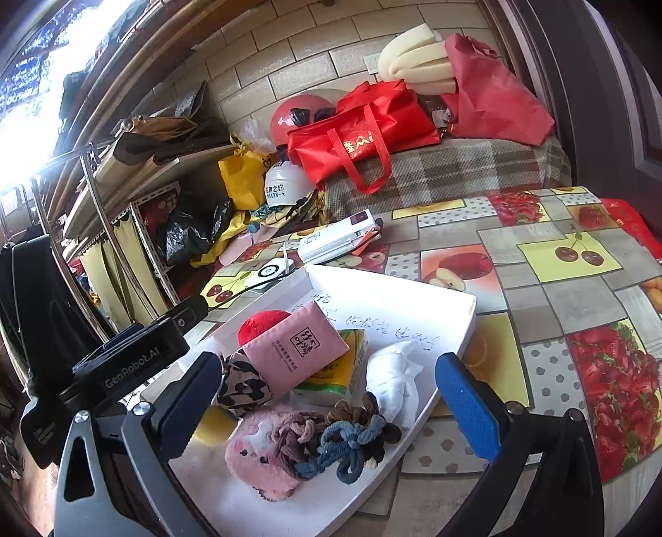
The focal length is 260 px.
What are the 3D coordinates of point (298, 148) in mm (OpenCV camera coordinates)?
(-86, -372, 653)

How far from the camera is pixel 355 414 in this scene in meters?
0.145

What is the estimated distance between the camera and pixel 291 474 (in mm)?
124

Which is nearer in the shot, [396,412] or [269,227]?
[396,412]

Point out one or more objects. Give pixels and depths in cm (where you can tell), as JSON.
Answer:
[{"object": "glossy fruit-print tablecloth", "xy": [579, 289]}, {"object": "flat pink tissue pack", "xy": [296, 345], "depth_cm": 19.6}]

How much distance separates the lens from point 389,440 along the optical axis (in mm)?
123

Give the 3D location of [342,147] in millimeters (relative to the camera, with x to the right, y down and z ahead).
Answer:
(37, -342, 598)

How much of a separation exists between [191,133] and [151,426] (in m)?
1.079

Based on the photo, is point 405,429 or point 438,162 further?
point 438,162

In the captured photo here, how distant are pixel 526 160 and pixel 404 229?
405 millimetres

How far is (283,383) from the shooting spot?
0.616 feet

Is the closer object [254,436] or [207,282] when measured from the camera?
[254,436]

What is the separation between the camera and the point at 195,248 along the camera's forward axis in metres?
0.910

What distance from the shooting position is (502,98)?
396 millimetres

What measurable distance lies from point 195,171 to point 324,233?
3.125 ft

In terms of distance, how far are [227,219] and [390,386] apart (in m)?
0.900

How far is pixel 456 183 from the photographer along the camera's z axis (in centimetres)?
57.4

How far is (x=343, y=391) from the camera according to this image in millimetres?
185
